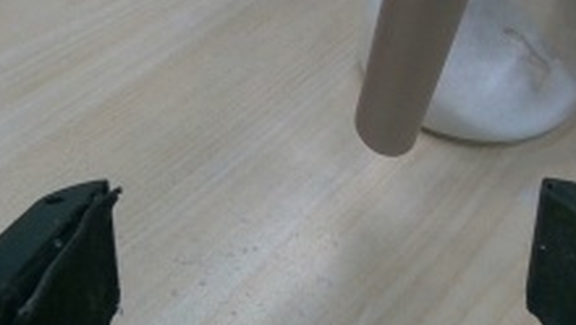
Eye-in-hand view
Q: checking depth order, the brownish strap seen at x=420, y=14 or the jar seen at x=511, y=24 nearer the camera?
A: the brownish strap
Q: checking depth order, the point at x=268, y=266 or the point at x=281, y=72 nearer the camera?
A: the point at x=268, y=266
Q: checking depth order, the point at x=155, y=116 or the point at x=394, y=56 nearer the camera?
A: the point at x=394, y=56
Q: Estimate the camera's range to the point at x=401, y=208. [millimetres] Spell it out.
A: one hundred seventy-two millimetres
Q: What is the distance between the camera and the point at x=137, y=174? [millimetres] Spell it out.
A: one hundred seventy-three millimetres
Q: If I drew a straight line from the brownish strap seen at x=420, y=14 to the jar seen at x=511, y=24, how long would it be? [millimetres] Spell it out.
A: forty-seven millimetres
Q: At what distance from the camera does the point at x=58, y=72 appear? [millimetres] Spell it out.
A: one hundred ninety-seven millimetres
